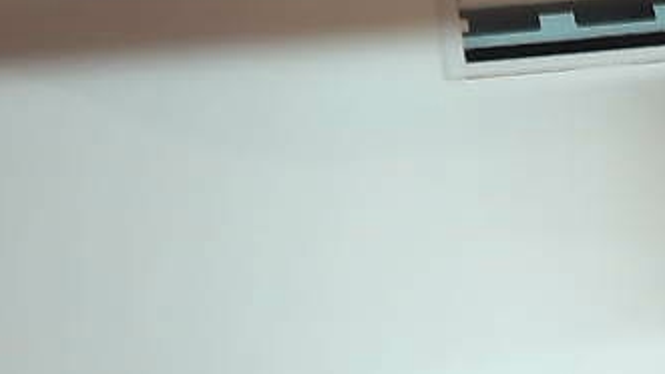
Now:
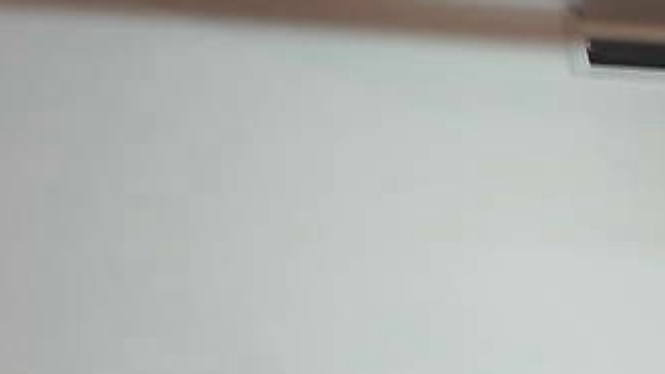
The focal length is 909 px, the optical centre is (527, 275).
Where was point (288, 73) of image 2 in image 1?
[120, 134]
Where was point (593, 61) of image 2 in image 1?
[469, 53]
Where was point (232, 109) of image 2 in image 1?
[56, 206]
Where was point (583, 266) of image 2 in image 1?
out of view
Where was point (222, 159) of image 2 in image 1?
[47, 289]
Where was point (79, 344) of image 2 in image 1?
out of view
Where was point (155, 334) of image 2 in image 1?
out of view
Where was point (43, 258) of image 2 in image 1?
out of view
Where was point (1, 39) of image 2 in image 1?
out of view
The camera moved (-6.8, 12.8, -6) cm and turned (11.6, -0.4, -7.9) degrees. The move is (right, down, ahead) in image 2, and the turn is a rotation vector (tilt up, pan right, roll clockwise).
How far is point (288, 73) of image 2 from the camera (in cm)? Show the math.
Same point in image 1: (120, 134)
Lens distortion: small
With the camera's turn undone = (120, 134) rotated by (-11.6, 0.4, 7.9) degrees = (144, 266)
Shift in y = 266 - 73 = 193 px
Pixels from centre = 266 - 275 = -9 px
Depth = (focal length * move down - pixels from centre * move ahead) / shift = (909 * 12.8 - (-9) * (-6)) / 193 = (11635.2 - 54) / 193 = 11581.2 / 193 = 60.0 cm
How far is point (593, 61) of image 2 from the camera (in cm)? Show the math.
Same point in image 1: (469, 53)
Lens distortion: small
With the camera's turn undone = (469, 53) rotated by (-11.6, 0.4, 7.9) degrees = (495, 236)
Shift in y = 236 - 61 = 175 px
Pixels from centre = 236 - 275 = -39 px
Depth = (focal length * move down - pixels from centre * move ahead) / shift = (909 * 12.8 - (-39) * (-6)) / 175 = (11635.2 - 234) / 175 = 11401.2 / 175 = 65.1 cm
